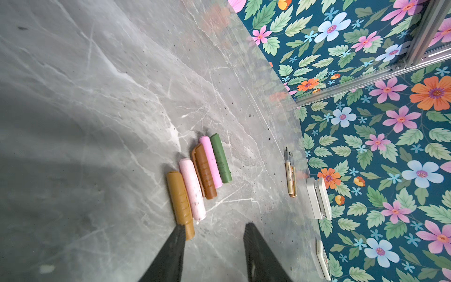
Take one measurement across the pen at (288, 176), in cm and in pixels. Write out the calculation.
True size ≈ 12.3 cm
Edges: (286, 147), (290, 194)
Apparent size = √((290 - 286)² + (194 - 147)²) = 47 px
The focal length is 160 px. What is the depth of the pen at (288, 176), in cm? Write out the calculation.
Distance = focal length × true size / apparent size = 160 × 12.3 / 47 = 41.9 cm
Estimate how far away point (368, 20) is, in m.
0.451
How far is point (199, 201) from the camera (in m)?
0.154
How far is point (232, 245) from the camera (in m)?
0.200
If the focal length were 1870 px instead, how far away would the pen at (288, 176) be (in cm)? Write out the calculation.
Distance = focal length × true size / apparent size = 1870 × 12.3 / 47 = 489.4 cm
